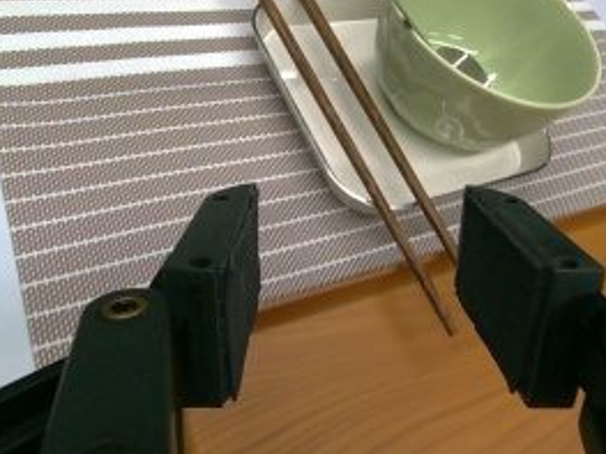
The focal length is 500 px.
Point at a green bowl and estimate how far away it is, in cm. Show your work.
Position in the image: (485, 10)
Edge pixels: (376, 49), (595, 49)
Apparent size = 595 − 376 = 219 px
Actual size ≈ 11.9 cm
Depth = focal length × actual size ÷ apparent size = 500 × 11.9 ÷ 219 = 27.2 cm
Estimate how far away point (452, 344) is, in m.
0.223
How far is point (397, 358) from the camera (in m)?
0.212
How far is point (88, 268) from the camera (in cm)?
19.6
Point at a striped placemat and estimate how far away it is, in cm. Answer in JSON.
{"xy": [141, 118], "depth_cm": 23.8}
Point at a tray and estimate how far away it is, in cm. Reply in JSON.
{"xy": [450, 169], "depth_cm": 28.1}
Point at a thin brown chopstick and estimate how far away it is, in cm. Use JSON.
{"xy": [305, 70], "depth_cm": 25.9}
